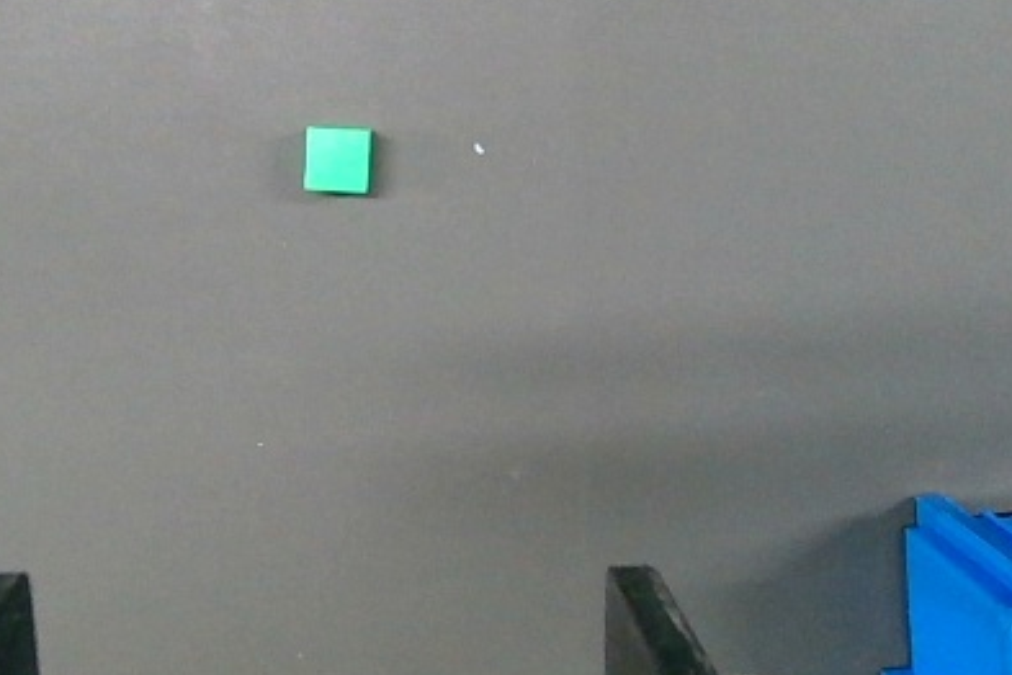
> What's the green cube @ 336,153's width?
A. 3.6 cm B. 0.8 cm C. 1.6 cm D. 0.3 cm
A
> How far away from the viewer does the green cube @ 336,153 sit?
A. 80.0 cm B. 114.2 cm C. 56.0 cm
C
